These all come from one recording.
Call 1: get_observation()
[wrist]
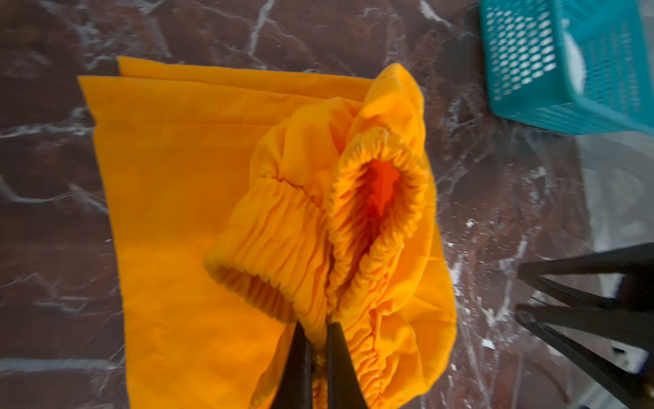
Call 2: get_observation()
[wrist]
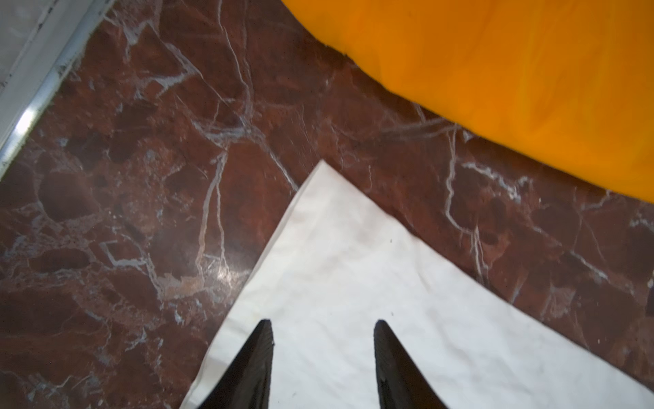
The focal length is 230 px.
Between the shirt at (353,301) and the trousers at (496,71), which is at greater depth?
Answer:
shirt
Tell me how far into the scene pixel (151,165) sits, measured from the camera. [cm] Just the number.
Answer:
15.9
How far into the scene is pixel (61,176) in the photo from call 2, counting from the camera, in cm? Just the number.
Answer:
15.6
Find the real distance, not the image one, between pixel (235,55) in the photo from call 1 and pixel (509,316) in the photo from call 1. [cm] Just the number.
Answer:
47.6
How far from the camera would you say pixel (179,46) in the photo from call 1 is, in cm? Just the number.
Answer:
19.2
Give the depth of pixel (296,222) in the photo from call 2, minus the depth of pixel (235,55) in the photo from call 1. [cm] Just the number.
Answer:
-4.2
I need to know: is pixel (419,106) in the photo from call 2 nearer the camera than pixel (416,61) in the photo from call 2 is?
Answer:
nope
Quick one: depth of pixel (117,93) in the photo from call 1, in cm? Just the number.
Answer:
16.8
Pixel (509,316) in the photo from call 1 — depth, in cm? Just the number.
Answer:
34.2
